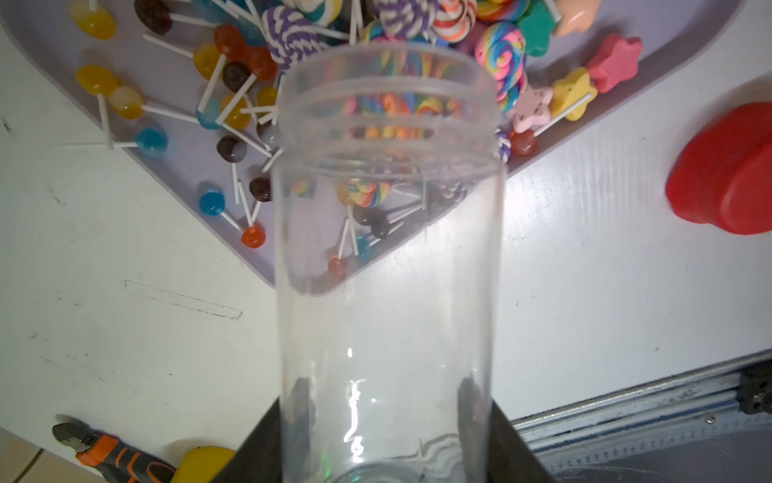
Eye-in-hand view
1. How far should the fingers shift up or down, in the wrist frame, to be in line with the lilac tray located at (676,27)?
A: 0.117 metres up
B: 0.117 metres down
A
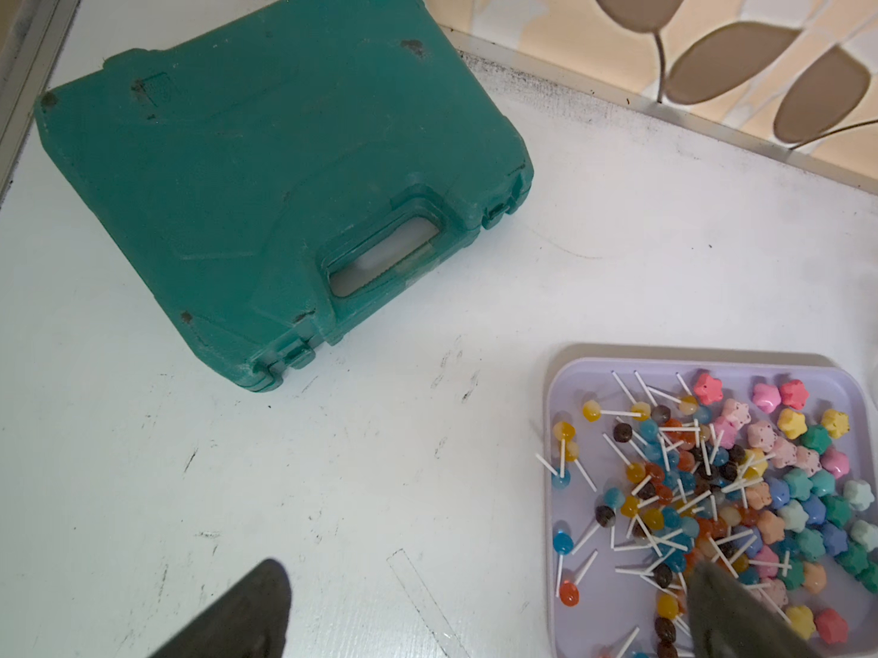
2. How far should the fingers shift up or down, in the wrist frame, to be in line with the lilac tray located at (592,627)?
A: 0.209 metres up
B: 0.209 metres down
B
